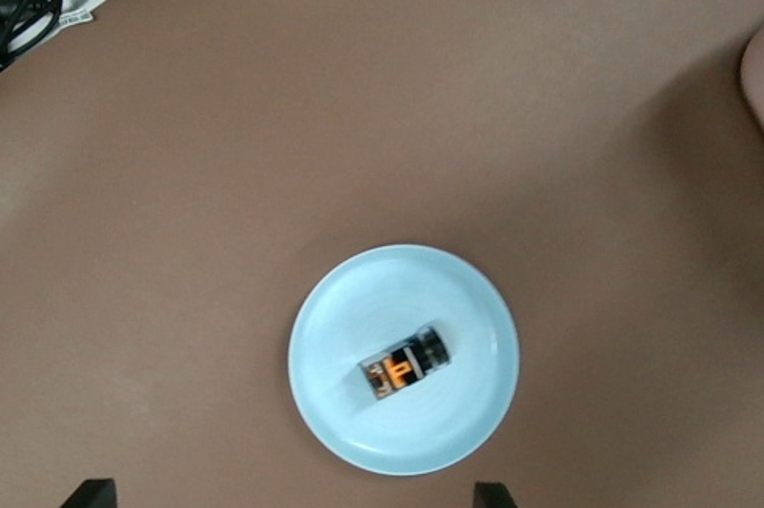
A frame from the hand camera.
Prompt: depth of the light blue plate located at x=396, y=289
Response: 50.1 cm.

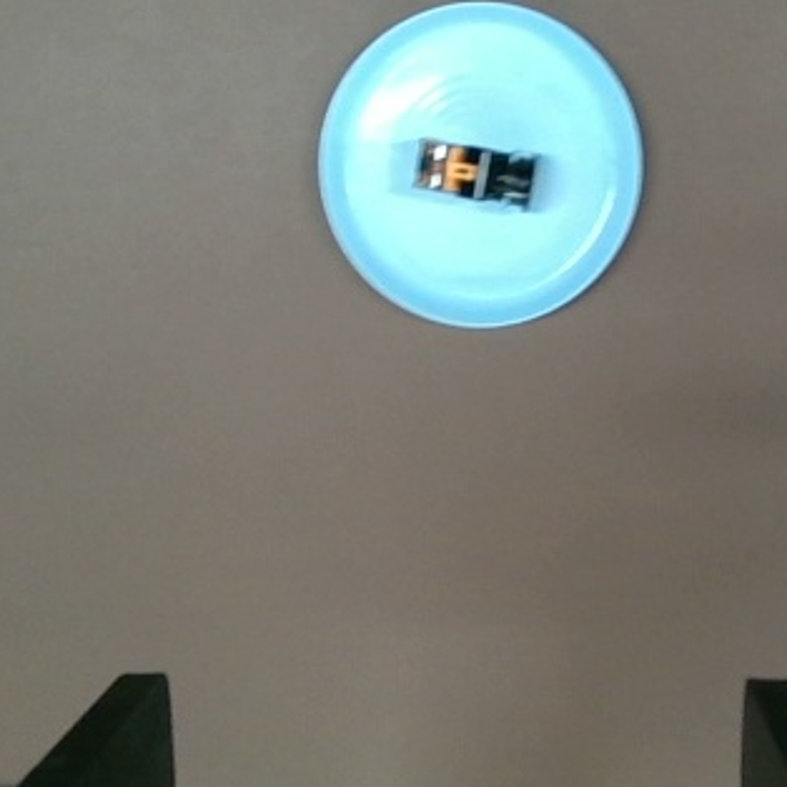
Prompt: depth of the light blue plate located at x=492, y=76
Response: 56.4 cm.

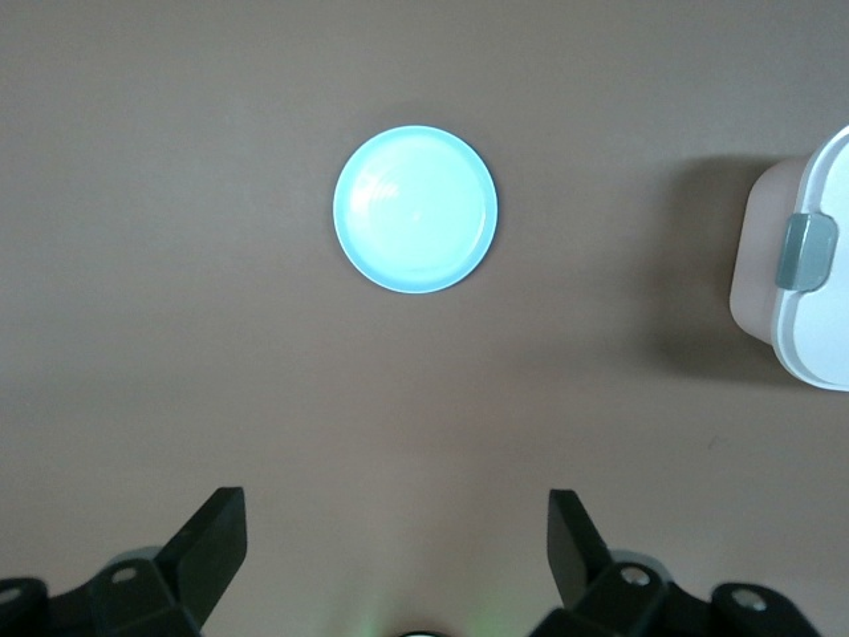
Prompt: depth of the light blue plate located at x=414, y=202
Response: 59.1 cm.

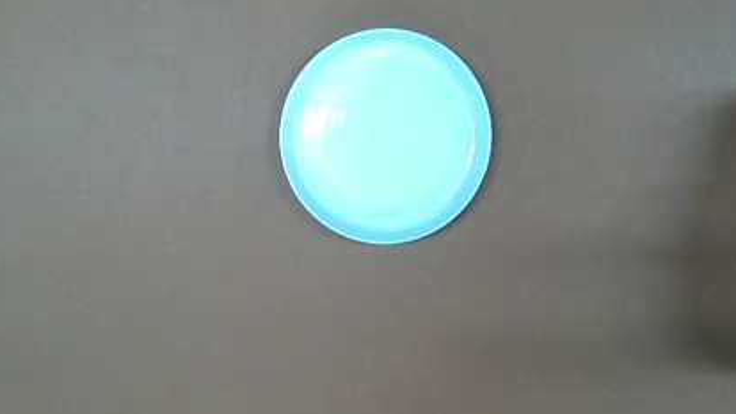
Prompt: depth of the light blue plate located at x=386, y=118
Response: 61.2 cm.

